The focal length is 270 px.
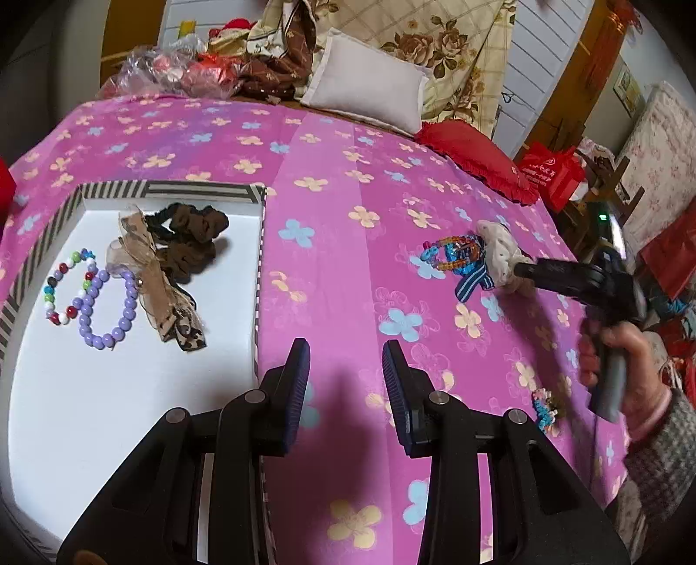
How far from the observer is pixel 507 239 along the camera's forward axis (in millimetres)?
307

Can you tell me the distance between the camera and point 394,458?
15.4 cm

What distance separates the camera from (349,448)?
15.2 cm

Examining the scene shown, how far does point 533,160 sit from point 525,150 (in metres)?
0.080

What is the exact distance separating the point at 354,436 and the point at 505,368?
179mm

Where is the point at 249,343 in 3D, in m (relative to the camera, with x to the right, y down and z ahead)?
(-0.066, 0.042, 0.176)

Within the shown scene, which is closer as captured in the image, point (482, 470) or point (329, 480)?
point (329, 480)

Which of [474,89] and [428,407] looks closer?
[428,407]

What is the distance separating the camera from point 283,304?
20.7cm

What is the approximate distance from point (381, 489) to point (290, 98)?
92.8 centimetres

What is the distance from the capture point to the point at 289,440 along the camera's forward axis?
6.6 centimetres

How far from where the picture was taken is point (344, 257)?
262mm

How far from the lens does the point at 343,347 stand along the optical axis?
7.88 inches

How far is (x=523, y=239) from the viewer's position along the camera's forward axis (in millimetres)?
474

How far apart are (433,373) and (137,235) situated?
0.898ft

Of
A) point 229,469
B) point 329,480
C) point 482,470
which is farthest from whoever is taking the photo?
point 482,470

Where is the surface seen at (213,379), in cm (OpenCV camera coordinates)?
(-8.5, 6.2, 15.2)
